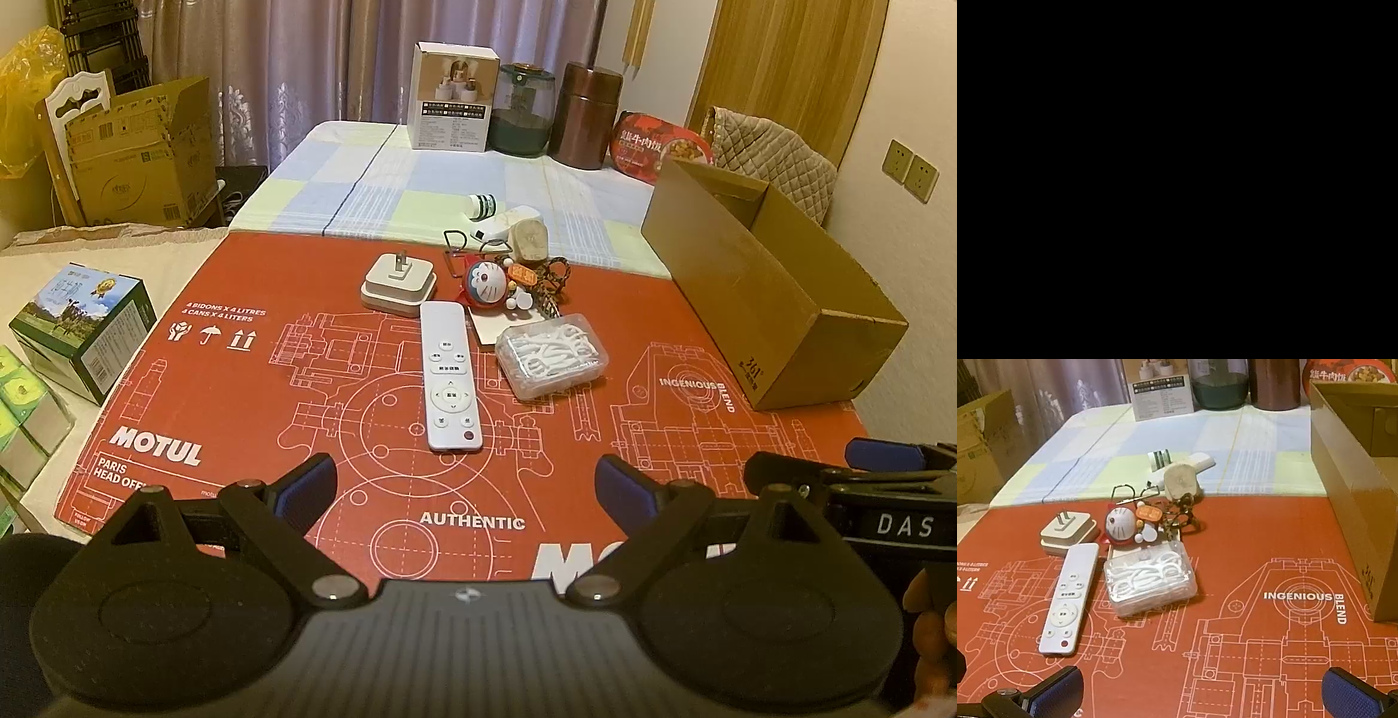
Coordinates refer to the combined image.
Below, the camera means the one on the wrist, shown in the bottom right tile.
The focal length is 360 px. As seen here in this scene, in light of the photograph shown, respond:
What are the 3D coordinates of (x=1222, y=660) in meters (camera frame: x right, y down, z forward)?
(0.038, 0.105, 0.305)

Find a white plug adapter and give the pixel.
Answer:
(1068, 532)

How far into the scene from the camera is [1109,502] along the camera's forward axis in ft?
1.79

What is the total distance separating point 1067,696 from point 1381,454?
590mm

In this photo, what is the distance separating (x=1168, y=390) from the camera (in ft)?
2.48

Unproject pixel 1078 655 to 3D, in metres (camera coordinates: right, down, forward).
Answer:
(-0.097, 0.110, 0.333)

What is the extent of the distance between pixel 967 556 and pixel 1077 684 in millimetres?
497

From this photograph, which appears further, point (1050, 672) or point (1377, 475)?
point (1050, 672)

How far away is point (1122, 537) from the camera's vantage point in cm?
43.6

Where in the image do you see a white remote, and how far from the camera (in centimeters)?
[1068,598], 37.7 centimeters

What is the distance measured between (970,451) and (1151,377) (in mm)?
858

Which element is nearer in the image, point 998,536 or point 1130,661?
point 1130,661

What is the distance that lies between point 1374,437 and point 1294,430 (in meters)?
0.17

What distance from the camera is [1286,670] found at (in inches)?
11.17

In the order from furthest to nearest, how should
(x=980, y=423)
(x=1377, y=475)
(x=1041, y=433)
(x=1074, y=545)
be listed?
(x=1041, y=433)
(x=980, y=423)
(x=1074, y=545)
(x=1377, y=475)

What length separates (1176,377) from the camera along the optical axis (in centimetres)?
73.6

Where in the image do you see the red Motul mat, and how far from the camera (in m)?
(1302, 660), 0.289 m

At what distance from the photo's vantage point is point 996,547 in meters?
0.52

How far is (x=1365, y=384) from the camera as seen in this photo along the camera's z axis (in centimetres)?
46.5

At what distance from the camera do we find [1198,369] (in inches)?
28.92
